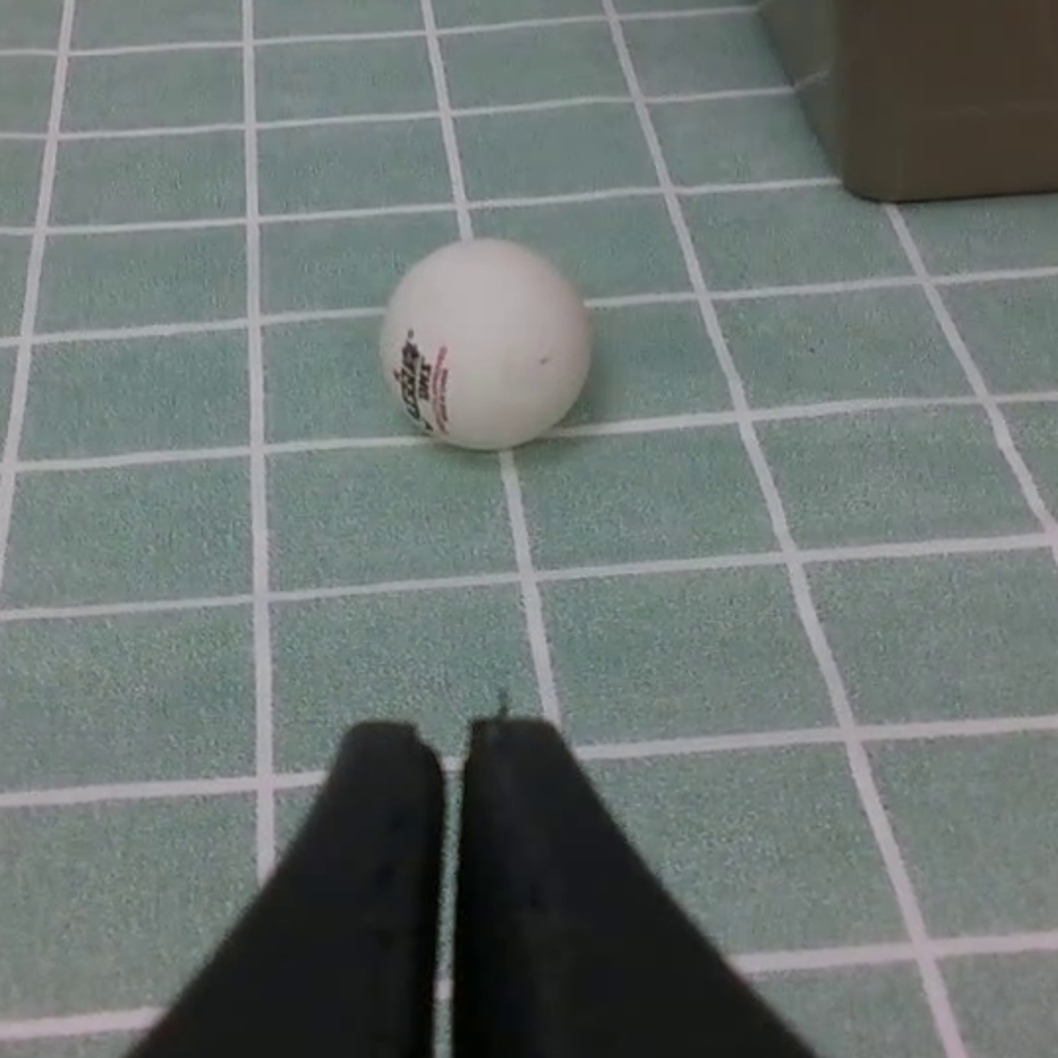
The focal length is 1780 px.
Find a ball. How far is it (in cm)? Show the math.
Pixel: (487, 343)
Opposite edges: (381, 344), (592, 344)
Size in pixels = 592 - 381 = 211 px
True size: about 3.8 cm
Distance from the camera = focal length * true size / size in pixels = 1780 * 3.8 / 211 = 32.1 cm
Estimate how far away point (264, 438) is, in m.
0.343
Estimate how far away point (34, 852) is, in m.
0.271
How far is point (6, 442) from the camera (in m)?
0.341
